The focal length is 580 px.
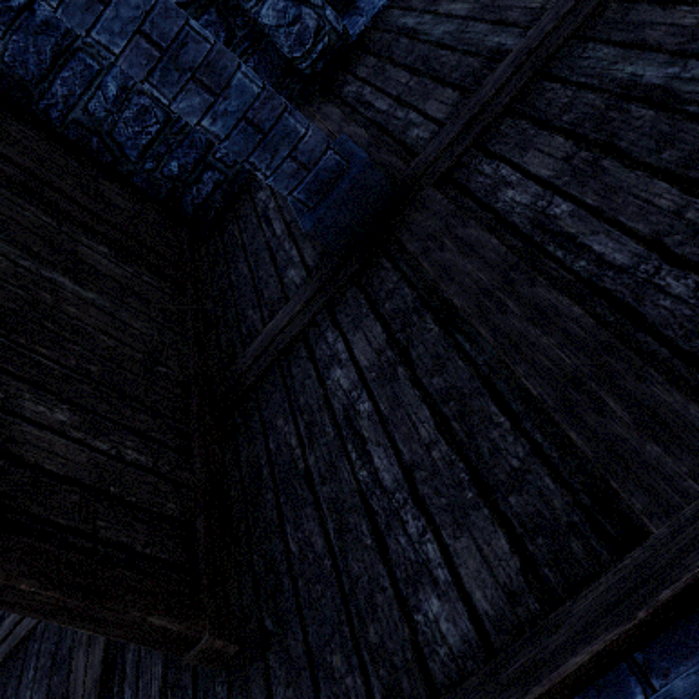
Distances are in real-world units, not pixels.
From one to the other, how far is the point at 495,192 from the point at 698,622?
6.01ft

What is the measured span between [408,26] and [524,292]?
10.8 ft

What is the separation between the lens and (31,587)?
187 centimetres

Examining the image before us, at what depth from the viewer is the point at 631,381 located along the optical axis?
1.78m

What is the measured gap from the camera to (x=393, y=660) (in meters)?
1.97

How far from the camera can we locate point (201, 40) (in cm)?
257

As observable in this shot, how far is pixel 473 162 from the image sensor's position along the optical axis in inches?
117

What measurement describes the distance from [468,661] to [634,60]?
2.39m

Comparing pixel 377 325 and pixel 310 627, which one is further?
pixel 377 325

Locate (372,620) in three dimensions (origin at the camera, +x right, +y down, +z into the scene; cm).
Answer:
(7, 92, 210)

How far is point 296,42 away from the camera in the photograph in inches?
193

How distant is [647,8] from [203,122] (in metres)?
2.11

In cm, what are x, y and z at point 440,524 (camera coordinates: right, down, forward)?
(31, 59, 208)

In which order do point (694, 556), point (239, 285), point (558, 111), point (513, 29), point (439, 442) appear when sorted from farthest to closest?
point (239, 285) > point (513, 29) > point (558, 111) > point (439, 442) > point (694, 556)

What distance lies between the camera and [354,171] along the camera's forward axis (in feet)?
9.99

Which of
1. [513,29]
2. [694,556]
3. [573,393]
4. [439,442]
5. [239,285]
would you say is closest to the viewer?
[694,556]

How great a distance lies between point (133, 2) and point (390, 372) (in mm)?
2018

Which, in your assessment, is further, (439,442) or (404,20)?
(404,20)

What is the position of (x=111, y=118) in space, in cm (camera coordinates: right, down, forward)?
(-222, -215, 508)

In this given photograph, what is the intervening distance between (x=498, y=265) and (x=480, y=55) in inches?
69.7

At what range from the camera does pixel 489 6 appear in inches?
143

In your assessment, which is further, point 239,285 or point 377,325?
point 239,285

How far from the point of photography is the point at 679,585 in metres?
1.47
